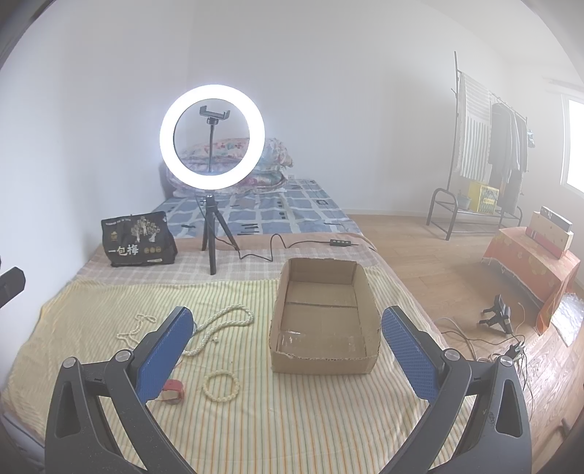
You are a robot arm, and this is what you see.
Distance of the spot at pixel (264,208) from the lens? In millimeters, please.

Around 1086 millimetres.

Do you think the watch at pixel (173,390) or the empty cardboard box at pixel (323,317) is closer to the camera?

The watch is closer.

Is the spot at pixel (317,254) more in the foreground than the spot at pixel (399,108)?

yes

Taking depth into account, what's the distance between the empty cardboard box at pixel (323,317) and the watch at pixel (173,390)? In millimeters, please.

Estimated: 303 millimetres.

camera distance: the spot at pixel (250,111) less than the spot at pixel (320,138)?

yes

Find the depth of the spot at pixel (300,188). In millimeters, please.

Roughly 1472 millimetres from the viewpoint.

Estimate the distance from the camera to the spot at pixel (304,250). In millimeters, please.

676 millimetres.

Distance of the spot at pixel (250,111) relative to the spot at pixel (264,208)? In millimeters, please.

It comes to 668 millimetres.

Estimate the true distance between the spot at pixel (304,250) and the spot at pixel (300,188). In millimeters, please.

Close to 885 millimetres.

